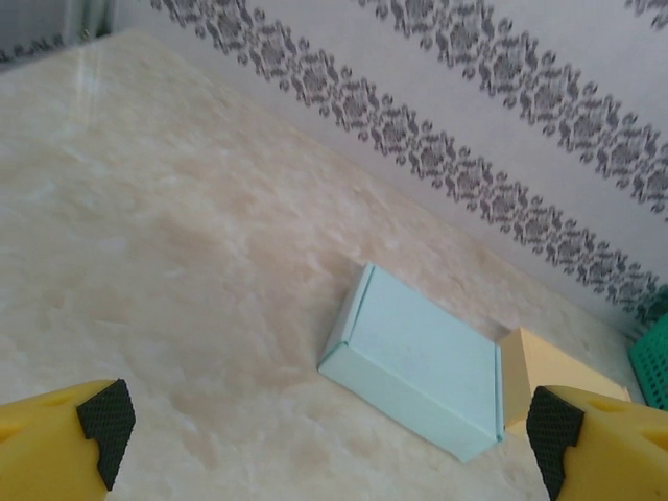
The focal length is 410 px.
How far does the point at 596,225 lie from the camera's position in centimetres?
54.4

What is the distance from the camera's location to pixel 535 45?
43.4 cm

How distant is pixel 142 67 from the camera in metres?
0.47

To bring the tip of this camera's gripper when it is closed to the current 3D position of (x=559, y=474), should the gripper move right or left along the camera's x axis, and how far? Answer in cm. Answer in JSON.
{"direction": "right", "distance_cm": 4.7}

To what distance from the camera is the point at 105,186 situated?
1.124 ft

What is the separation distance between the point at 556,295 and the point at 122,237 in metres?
0.59

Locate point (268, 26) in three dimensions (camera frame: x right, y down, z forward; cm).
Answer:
(-6.9, -26.8, 48.1)

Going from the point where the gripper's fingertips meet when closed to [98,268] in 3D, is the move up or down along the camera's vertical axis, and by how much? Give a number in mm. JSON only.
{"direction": "up", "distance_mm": 24}

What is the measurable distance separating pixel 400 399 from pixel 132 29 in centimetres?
53.5

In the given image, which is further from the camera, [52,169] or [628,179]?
[628,179]

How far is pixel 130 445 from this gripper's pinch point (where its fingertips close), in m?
0.20

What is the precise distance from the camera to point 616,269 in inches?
22.74

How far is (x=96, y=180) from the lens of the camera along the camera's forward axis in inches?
13.48

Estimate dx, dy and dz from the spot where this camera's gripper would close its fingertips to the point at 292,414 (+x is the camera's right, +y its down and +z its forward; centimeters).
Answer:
(-2.6, 8.2, 20.3)

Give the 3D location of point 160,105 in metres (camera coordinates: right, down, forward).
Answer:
(-0.182, -0.161, 0.445)

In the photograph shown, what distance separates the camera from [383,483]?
0.973ft

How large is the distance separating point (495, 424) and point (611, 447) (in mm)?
292

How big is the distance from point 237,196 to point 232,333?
156 millimetres

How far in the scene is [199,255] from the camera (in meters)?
0.35

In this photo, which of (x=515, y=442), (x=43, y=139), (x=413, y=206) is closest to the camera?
(x=43, y=139)

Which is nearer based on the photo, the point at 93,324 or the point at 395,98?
the point at 93,324

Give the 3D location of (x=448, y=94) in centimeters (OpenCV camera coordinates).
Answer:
(14.4, -18.9, 48.4)

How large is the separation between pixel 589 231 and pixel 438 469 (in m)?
0.40

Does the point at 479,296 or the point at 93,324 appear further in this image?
the point at 479,296

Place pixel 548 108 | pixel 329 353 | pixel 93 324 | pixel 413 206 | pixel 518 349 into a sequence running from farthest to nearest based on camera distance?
1. pixel 413 206
2. pixel 548 108
3. pixel 518 349
4. pixel 329 353
5. pixel 93 324

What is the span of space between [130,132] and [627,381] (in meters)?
0.69

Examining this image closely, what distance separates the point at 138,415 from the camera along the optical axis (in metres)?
0.25
